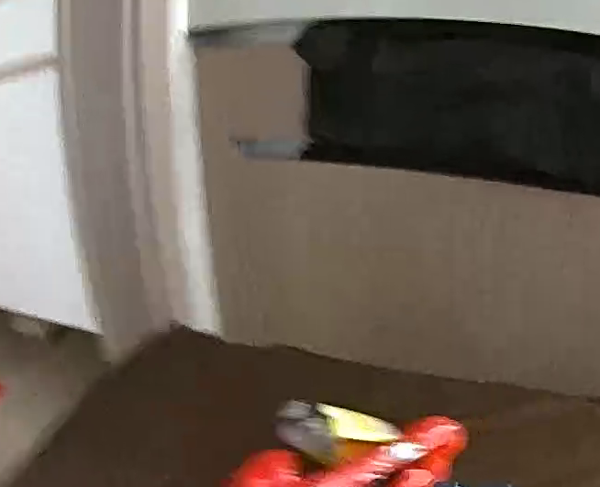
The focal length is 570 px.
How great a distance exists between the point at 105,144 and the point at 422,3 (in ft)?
1.411

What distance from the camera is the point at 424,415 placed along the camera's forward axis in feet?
1.307

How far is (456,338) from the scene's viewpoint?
0.728 meters

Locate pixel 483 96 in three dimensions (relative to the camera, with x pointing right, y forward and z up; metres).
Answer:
(0.193, 0.595, 0.169)

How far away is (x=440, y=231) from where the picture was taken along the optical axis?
69.0 cm

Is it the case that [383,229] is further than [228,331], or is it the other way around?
[228,331]

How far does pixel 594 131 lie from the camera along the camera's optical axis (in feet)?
1.791

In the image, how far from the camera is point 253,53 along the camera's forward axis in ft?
2.391

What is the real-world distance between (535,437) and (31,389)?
135.6cm

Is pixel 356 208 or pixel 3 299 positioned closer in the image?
pixel 356 208

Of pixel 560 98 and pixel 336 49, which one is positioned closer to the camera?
pixel 560 98

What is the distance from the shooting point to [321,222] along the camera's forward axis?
76.8 cm

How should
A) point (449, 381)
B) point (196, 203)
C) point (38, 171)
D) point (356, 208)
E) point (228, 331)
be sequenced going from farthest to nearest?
1. point (38, 171)
2. point (228, 331)
3. point (196, 203)
4. point (356, 208)
5. point (449, 381)

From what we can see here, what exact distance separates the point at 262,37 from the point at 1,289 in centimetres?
119.2

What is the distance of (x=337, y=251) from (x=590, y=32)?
42.8 cm

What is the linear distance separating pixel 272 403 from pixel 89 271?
50.9 centimetres

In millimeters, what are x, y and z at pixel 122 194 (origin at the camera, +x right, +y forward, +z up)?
(-242, 740, 71)

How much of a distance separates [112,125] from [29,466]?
1.493 ft

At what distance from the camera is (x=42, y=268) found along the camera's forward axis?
134.5 cm

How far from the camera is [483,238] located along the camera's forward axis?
66.5cm

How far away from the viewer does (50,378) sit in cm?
139.0

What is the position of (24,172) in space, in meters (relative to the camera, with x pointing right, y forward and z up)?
(-0.677, 1.254, 0.194)

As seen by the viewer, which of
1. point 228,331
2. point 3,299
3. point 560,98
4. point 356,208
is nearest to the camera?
point 560,98
